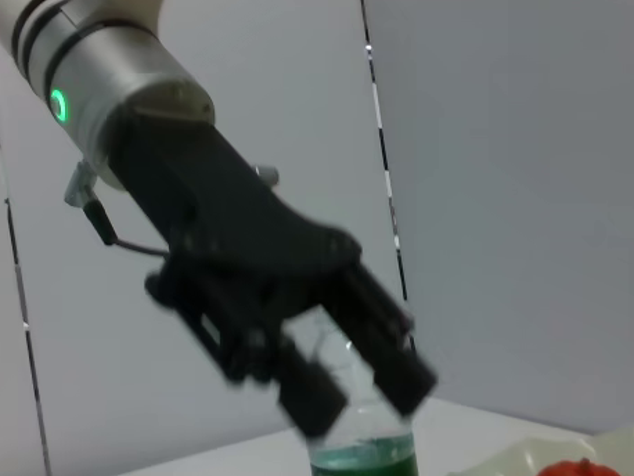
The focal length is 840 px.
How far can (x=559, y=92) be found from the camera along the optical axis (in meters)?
0.709

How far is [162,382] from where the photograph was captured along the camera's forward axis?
840mm

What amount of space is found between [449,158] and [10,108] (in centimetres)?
43.1

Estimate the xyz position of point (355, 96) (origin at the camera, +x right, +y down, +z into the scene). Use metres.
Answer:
(0.043, -0.160, 0.945)

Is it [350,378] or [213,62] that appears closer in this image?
[350,378]

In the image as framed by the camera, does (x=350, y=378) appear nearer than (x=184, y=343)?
Yes

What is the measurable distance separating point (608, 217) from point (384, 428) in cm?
32.4

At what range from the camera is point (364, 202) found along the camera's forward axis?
943 millimetres

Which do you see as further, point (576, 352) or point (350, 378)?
point (576, 352)

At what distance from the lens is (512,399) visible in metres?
0.815

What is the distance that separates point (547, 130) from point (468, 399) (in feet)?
0.989

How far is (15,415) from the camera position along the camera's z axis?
78.1cm

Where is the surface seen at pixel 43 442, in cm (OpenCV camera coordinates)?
(-25.8, 19.3, 79.2)

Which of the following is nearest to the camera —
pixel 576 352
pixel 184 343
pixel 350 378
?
pixel 350 378

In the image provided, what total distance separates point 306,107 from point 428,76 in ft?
0.453

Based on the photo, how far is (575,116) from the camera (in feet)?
2.292

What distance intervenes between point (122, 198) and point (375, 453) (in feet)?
1.535

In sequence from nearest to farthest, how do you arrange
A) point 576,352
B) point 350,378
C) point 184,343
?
1. point 350,378
2. point 576,352
3. point 184,343

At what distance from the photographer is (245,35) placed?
35.12 inches

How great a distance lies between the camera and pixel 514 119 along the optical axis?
76.3cm

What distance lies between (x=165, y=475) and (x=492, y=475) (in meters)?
0.373

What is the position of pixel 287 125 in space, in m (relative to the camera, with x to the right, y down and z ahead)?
(-0.032, -0.123, 0.907)

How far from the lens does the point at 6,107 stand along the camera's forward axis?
78.8 centimetres
